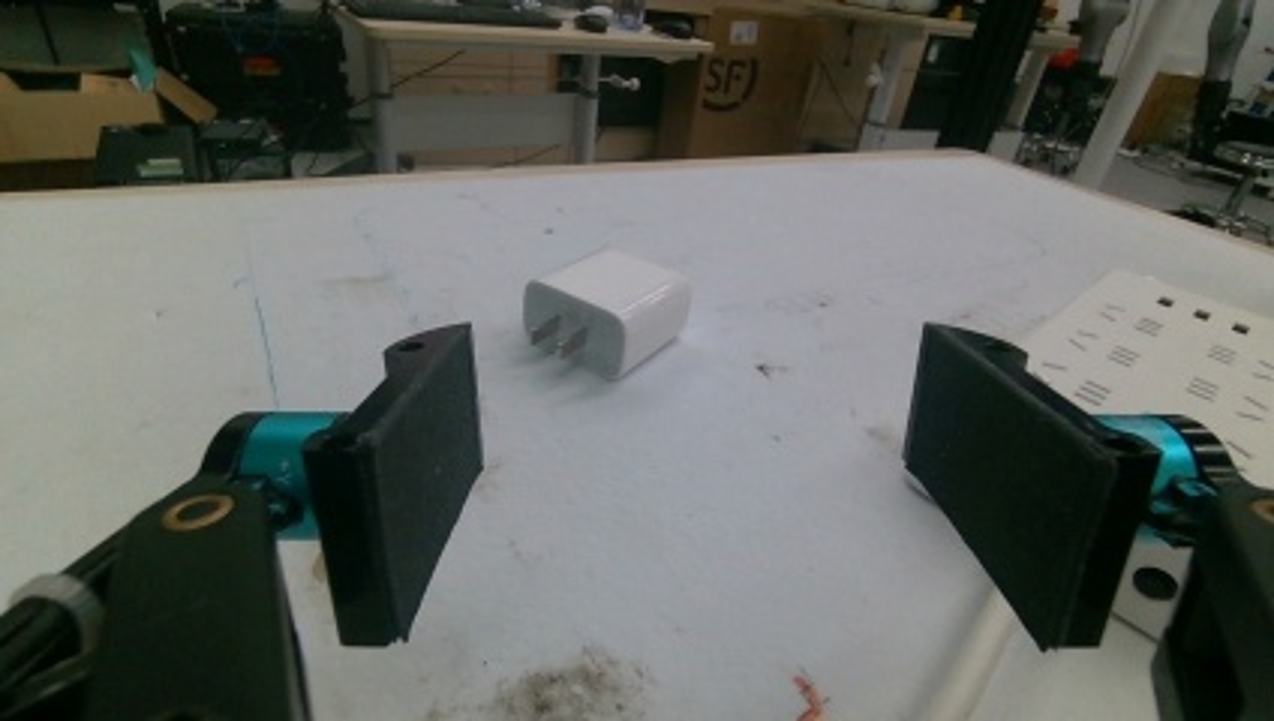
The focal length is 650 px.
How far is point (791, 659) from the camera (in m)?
0.15
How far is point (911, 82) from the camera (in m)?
2.36
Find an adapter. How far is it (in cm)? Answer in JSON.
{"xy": [608, 310], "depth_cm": 22.9}
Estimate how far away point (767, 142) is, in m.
2.63
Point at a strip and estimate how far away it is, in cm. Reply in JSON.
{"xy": [1164, 352], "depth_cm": 25.0}
